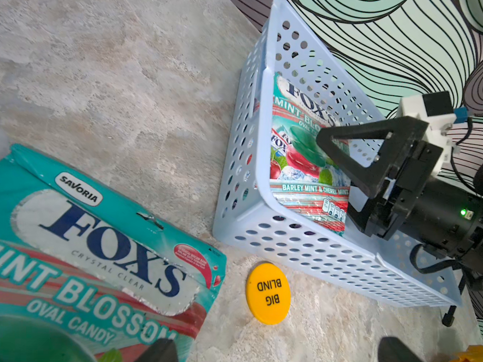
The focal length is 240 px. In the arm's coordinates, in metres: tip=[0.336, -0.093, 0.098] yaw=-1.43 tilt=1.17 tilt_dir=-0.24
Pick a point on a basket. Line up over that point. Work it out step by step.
Basket: at (359, 262)
Spot straight below the gripper: (180, 358)
Gap right in the picture ≈ 0.121 m
Gap up in the picture ≈ 0.071 m
Picture right, in the arm's axes = (cos(yaw), sin(yaw)) = (cos(-1.43), sin(-1.43)) = (0.140, -0.990)
Picture up, in the arm's axes = (-sin(yaw), cos(yaw)) = (0.990, 0.140)
Move = gap right · picture right + gap up · picture up = 0.121 · (0.140, -0.990) + 0.071 · (0.990, 0.140) = (0.087, -0.110) m
Goal = tip + move = (0.336, -0.093) + (0.087, -0.110) = (0.423, -0.203) m
Length of the move = √(0.087² + (-0.110)²) = 0.140 m
Lined up to begin with (within 0.02 m)? 0.140 ≥ 0.02, so no
